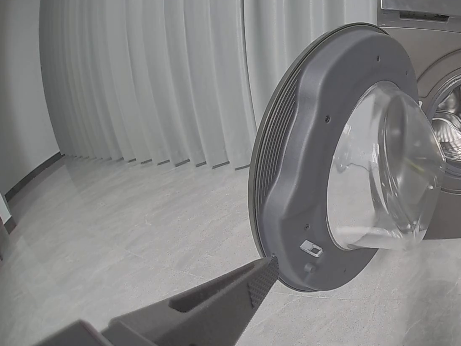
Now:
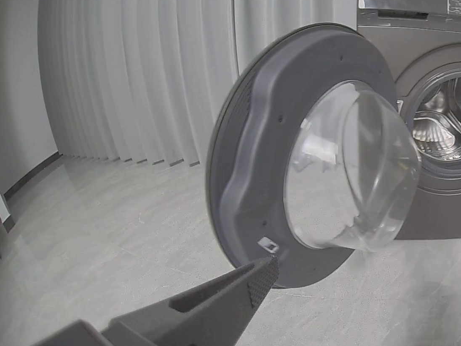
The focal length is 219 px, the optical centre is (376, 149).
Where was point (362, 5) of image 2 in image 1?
[384, 6]
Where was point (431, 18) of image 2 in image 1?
[451, 21]
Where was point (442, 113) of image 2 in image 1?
[453, 113]
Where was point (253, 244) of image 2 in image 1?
[295, 248]
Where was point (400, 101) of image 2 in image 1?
[420, 102]
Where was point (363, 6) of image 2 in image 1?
[385, 7]
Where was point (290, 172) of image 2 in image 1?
[332, 173]
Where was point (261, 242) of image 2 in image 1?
[303, 246]
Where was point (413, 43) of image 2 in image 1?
[434, 45]
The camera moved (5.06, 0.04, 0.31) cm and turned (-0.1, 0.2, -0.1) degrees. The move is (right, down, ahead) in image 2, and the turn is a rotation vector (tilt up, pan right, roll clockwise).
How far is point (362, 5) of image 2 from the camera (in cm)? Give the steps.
Match in image 1: (384, 6)
Lens distortion: too large to triangulate
Depth by eye ≈ 44.9 cm
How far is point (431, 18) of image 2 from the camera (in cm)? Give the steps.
Match in image 1: (451, 21)
Lens distortion: too large to triangulate
Depth by eye ≈ 46.6 cm
